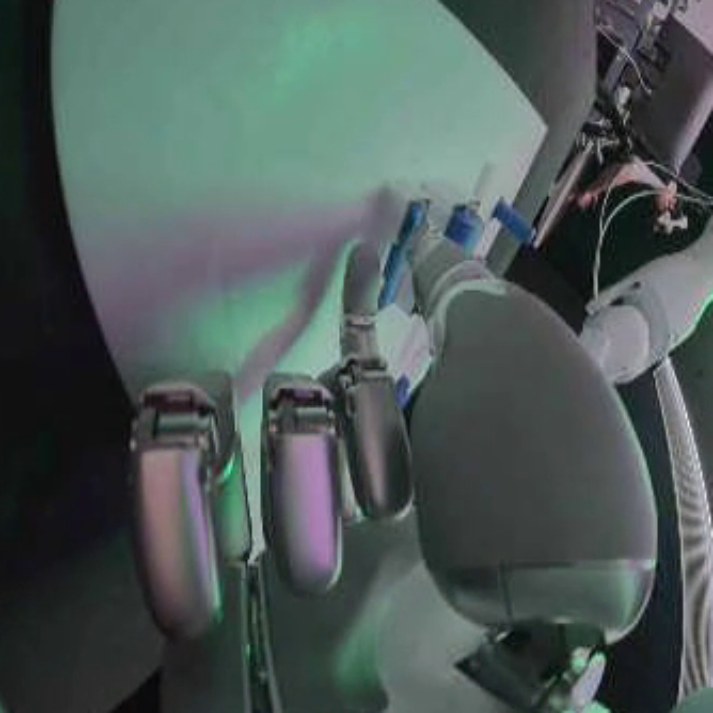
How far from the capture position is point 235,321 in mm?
99

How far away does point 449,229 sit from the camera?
14.3 centimetres

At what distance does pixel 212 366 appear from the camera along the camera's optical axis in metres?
0.10

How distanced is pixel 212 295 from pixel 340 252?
2.24 inches

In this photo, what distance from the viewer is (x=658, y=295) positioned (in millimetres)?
252

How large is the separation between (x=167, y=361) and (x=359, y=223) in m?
0.09

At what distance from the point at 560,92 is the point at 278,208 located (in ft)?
1.07

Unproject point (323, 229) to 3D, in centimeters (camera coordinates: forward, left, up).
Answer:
(10.6, 1.3, 3.9)

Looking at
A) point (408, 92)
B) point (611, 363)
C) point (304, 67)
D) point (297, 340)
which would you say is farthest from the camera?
point (611, 363)

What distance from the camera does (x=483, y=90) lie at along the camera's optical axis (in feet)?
0.39

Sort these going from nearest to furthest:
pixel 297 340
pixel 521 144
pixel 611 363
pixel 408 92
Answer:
1. pixel 408 92
2. pixel 297 340
3. pixel 521 144
4. pixel 611 363

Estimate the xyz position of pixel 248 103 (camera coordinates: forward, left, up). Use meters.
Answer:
(0.060, 0.029, 0.050)

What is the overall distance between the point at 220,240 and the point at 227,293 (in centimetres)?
1.6

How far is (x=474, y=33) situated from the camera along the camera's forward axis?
89 mm

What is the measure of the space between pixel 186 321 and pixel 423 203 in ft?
0.34

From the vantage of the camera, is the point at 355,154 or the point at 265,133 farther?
the point at 355,154

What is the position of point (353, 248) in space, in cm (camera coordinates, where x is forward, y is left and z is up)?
(12.5, 0.2, 3.8)

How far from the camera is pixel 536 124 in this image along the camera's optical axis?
205mm

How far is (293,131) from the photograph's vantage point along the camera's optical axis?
73 mm

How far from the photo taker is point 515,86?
137 millimetres

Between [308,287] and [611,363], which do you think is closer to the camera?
[308,287]

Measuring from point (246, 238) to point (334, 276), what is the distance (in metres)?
0.05
